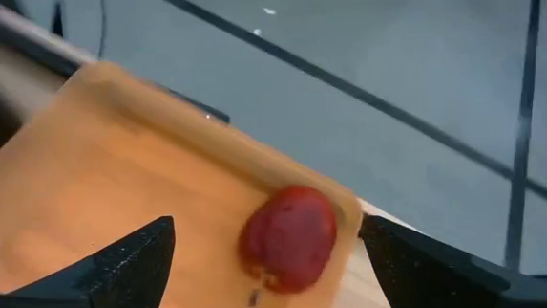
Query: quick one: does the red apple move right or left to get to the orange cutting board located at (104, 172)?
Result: left
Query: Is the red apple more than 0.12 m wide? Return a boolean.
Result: false
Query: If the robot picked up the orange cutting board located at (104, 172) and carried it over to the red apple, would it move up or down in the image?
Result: down
